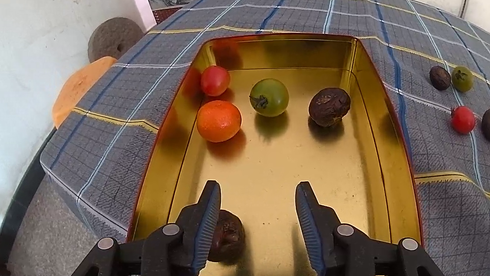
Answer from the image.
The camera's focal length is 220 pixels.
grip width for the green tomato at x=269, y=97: 0.036 metres
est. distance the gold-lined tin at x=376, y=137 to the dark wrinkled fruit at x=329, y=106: 0.051 metres
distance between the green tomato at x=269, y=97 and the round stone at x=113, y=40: 1.515 metres
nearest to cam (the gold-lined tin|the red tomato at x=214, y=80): the gold-lined tin
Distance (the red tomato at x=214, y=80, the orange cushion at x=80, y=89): 0.707 metres
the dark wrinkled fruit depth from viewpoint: 0.188 metres
